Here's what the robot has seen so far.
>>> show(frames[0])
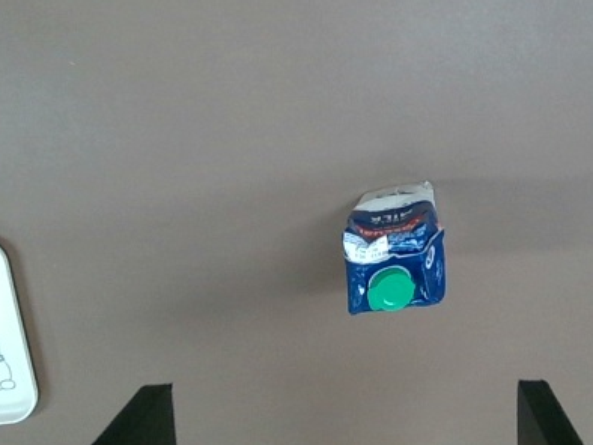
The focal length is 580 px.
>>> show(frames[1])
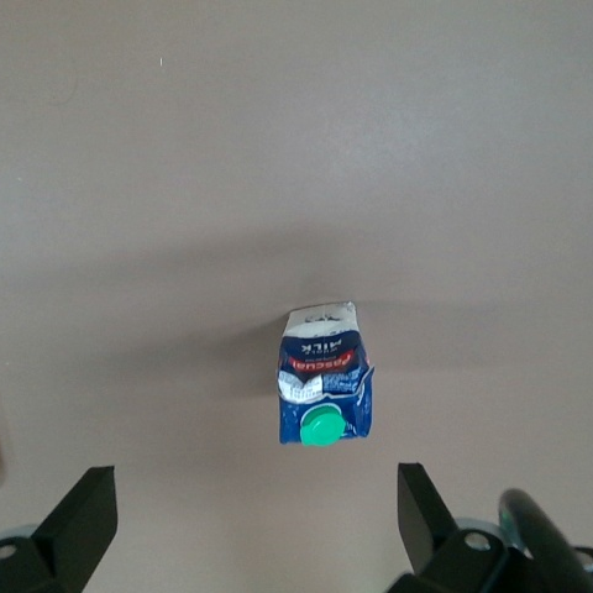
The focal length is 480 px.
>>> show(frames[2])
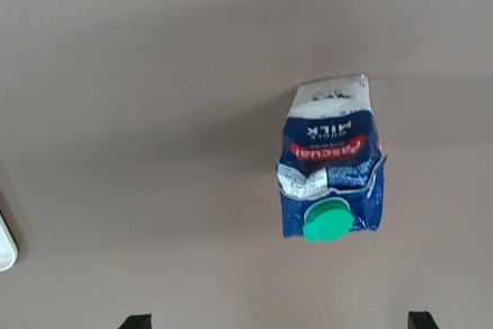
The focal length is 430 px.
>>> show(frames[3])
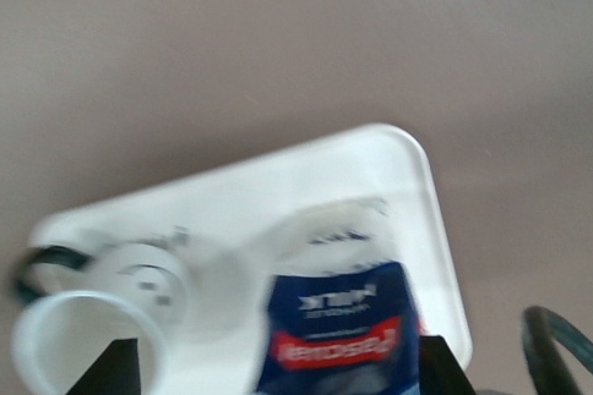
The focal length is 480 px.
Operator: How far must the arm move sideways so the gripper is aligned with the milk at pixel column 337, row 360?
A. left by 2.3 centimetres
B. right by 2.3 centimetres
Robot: B
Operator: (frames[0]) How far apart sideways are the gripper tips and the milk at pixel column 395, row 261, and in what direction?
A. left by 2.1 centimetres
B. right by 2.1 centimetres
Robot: B
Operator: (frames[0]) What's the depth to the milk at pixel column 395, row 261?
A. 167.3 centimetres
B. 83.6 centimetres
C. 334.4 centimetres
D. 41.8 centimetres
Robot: D
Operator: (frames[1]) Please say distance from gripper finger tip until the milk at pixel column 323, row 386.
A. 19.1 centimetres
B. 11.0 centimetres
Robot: A
